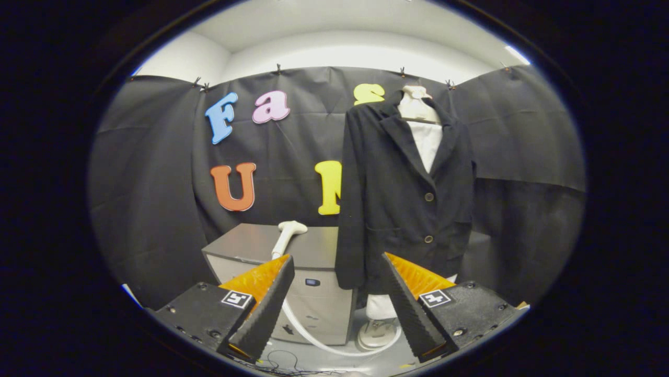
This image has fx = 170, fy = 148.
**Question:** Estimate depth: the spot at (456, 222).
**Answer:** 15.6 in

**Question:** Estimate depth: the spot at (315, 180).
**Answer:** 33.5 in

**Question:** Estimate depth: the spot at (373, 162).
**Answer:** 15.1 in

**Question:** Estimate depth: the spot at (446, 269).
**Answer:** 15.7 in

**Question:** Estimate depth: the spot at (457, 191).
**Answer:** 15.8 in

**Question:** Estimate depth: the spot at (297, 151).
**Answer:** 31.8 in

